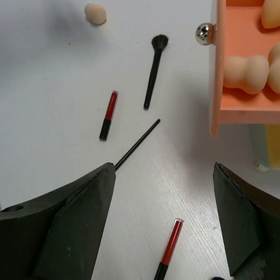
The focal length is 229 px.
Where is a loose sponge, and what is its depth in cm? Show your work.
Position in the image: (95, 13)
Opposite edges: (85, 14), (105, 14)
Span in the image = 105 - 85 = 20 px
True span ≈ 4.8 cm
Distance = focal length * true span / span in the image = 229 * 4.8 / 20 = 55.0 cm
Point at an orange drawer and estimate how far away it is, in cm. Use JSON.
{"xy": [266, 99], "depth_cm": 24.2}
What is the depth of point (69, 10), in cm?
56.3
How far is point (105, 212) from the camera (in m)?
0.131
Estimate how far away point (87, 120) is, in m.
0.430
